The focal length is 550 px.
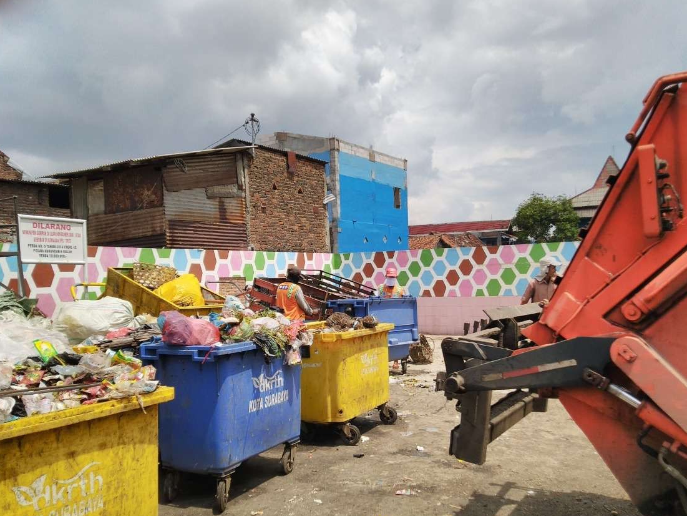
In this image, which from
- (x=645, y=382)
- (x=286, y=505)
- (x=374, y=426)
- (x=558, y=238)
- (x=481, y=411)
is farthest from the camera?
(x=558, y=238)

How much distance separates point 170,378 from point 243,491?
45.9 inches

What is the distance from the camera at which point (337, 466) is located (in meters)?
5.08

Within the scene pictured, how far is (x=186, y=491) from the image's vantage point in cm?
466

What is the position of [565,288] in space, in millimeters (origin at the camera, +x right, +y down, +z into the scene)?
(1247, 175, 3070)

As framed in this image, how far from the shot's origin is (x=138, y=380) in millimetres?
3176

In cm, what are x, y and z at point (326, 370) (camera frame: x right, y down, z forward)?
(-17, 117, 566)

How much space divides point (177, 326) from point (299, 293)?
310cm

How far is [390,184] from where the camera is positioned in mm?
30611

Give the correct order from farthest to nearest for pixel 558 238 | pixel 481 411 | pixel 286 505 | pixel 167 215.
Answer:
pixel 558 238, pixel 167 215, pixel 286 505, pixel 481 411

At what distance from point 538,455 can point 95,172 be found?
17.4 meters

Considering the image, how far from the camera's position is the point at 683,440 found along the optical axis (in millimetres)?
2388

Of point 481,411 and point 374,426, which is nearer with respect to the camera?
point 481,411

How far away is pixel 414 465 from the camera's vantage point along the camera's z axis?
4.99 meters

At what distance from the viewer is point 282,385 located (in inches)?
192

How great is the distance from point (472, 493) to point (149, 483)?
2.49 metres

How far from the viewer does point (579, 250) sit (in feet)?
9.98

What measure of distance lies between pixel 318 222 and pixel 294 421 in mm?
16908

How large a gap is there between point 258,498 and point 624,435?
2897 millimetres

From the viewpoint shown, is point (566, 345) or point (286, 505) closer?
point (566, 345)

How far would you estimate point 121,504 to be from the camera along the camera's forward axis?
9.72ft

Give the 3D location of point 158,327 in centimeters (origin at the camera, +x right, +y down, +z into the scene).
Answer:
(-178, 67, 530)

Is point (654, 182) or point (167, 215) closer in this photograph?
point (654, 182)
